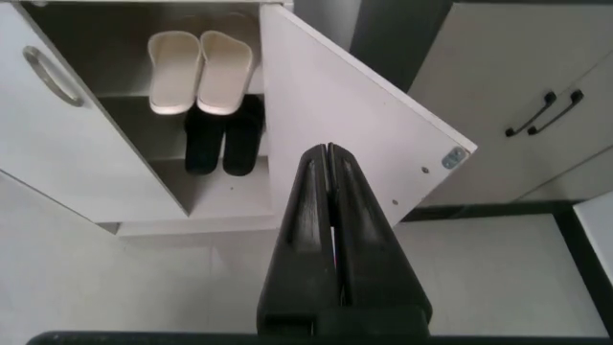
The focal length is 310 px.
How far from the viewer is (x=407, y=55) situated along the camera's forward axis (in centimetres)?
48.4

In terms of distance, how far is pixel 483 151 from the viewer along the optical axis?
0.682 meters

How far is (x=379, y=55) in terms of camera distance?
1.976 ft

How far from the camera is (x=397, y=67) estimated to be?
0.527 metres

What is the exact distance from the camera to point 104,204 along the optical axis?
0.818 m

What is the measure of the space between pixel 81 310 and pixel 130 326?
15.8 cm

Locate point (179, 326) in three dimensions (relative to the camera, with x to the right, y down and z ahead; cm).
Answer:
(-35.7, 44.3, 89.0)

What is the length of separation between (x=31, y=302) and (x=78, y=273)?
0.132m

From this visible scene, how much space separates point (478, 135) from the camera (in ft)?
2.034

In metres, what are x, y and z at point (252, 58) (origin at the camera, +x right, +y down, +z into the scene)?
(-0.094, -0.205, 0.568)

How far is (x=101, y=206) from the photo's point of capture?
823 mm

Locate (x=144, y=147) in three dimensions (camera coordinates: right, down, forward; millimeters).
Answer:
(-398, -61, 776)

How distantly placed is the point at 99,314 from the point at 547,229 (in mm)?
1563

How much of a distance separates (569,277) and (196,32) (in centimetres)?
144.6

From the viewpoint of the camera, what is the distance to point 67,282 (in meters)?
0.930

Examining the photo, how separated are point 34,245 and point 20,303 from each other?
0.551 feet

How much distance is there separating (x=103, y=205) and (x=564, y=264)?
1.546 meters

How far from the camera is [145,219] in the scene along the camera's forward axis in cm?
93.0
